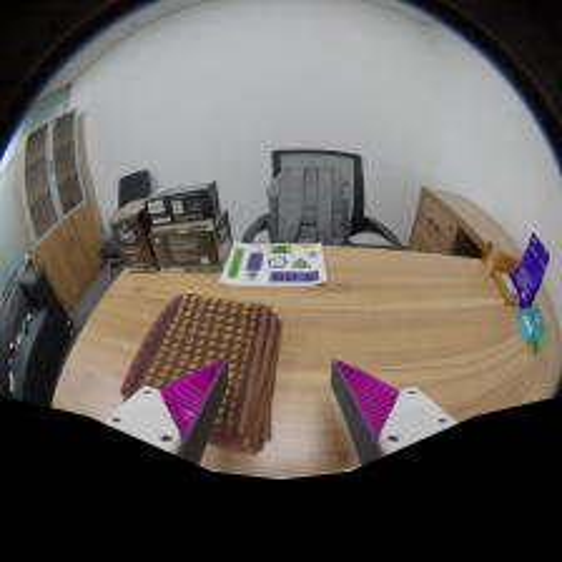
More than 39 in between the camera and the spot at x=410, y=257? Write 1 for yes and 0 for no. 0
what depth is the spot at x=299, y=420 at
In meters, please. 0.211 m
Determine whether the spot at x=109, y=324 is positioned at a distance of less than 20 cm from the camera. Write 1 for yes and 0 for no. 0
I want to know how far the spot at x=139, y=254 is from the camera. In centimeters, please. 39.1 cm
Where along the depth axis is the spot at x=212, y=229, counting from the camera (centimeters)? 35.5 cm
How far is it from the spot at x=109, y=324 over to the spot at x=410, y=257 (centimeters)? 65.2 cm
